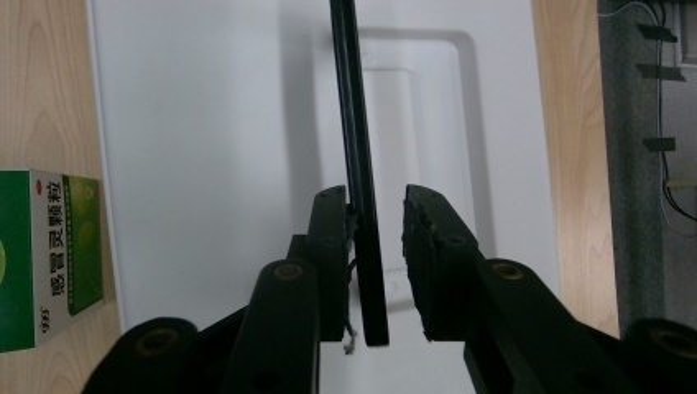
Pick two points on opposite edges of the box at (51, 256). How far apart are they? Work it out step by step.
True span ≈ 8.3 cm
Edges: (51, 173), (51, 335)
Apparent span = 335 - 173 = 162 px
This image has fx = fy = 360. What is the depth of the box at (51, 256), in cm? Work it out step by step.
Distance from the camera = focal length · true span / apparent span = 360 · 8.3 / 162 = 18.4 cm
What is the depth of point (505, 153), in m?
0.160
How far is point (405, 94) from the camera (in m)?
0.156
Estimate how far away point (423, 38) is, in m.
0.155
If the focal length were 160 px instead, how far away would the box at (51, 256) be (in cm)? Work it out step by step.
Distance from the camera = focal length · true span / apparent span = 160 · 8.3 / 162 = 8.2 cm
